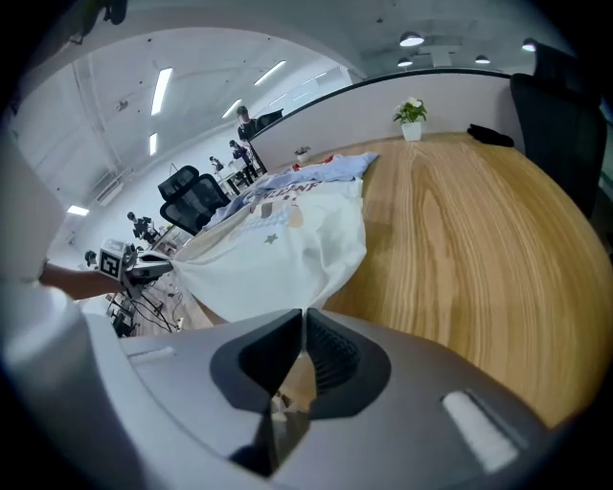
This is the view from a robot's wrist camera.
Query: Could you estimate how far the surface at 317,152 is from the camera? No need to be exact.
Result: 713 mm.
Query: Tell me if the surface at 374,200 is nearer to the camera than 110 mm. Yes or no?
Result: No.
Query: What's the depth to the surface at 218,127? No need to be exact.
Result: 4553 mm.
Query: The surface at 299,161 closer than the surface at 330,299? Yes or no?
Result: No.
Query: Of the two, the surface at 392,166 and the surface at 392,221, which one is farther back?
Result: The surface at 392,166.
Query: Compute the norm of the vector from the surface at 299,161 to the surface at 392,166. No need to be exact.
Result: 561 mm.
